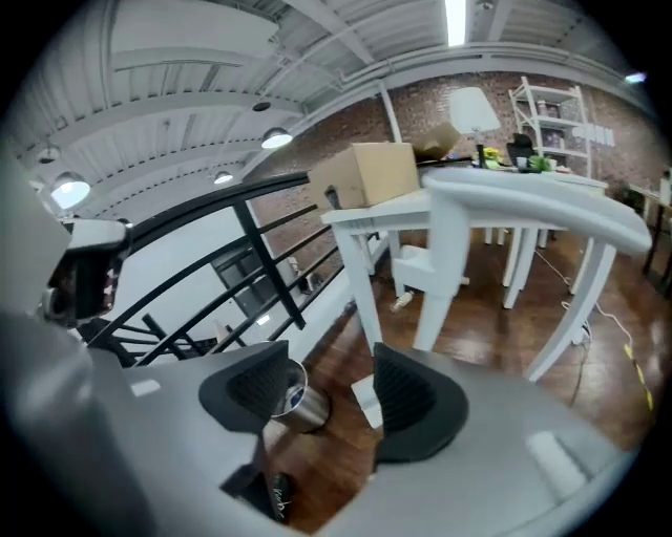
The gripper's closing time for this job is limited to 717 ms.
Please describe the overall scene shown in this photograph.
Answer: A wide-angle view from a gripper with two dark fingers shows an indoor space with a wooden floor, brick walls and a pale ceiling with hanging lights. A white table holding a cardboard box and a lamp stands beside a railing, with a metallic bin on the floor nearby. A shelving unit is visible in the background.
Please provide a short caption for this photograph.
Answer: Gripper view of an indoor workspace
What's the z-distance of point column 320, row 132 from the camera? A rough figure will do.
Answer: 10 ft
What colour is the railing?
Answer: Black
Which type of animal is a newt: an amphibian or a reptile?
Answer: A newt is an amphibian.
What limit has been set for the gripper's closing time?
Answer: The gripper's closing time is limited to 717 ms.
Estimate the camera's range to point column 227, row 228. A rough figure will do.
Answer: 17 ft
